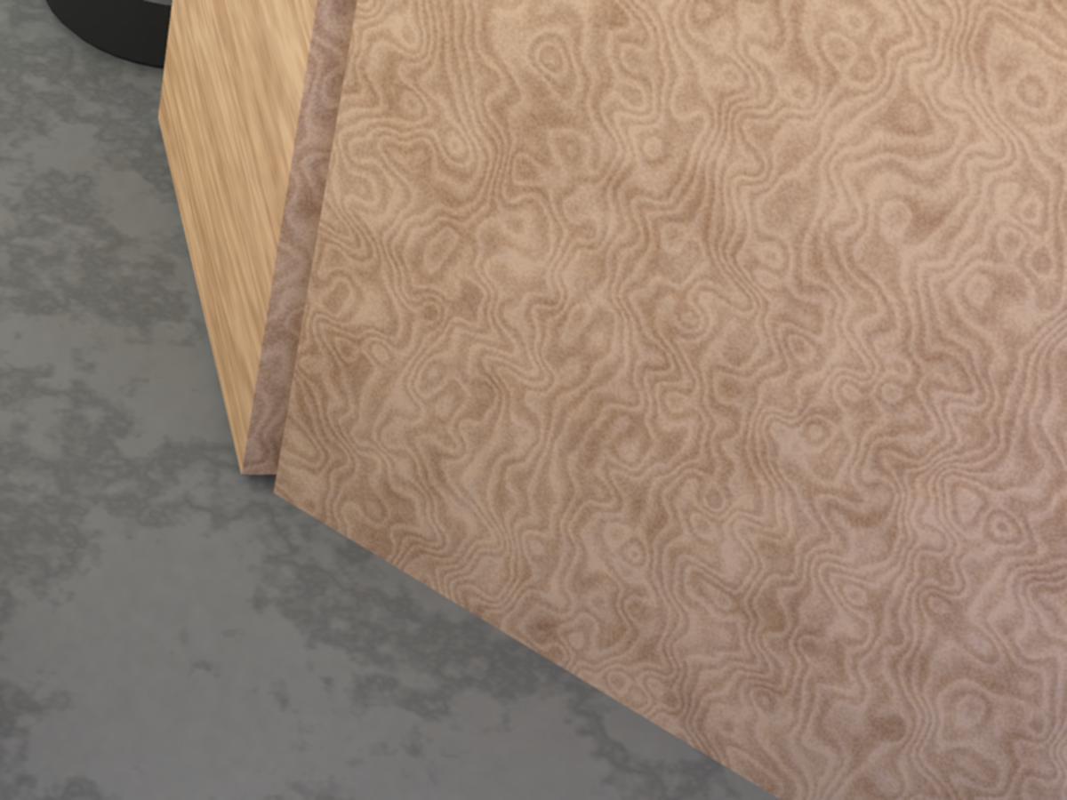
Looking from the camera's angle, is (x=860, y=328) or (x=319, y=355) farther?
(x=319, y=355)

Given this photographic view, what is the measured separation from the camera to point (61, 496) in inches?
35.95

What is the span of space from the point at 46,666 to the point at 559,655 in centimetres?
15.5

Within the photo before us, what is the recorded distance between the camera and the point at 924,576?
79.9 centimetres

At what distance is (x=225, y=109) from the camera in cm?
95.1

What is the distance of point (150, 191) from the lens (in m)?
1.045

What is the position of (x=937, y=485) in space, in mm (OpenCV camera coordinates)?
(108, 23, 781)

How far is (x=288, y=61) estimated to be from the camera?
2.815ft

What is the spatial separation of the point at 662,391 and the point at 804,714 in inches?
4.18

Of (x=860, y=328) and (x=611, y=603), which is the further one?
(x=611, y=603)

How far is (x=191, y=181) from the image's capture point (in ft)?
3.317

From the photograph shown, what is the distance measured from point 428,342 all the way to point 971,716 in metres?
0.192

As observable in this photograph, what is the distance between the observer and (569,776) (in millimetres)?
860

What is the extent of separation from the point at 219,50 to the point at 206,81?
0.024 m

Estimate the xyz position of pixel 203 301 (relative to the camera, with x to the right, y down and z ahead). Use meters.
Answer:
(-0.112, -0.033, 0.993)

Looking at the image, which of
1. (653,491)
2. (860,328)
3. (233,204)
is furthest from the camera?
(233,204)

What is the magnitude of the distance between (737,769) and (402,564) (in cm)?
12.5

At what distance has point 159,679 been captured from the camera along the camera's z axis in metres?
0.860

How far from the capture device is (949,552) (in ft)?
2.591

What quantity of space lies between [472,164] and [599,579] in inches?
5.26

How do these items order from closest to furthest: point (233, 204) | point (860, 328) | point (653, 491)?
point (860, 328)
point (653, 491)
point (233, 204)

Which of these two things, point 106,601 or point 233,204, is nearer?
point 106,601

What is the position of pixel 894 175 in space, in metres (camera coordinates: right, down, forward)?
(0.092, -0.057, 0.743)
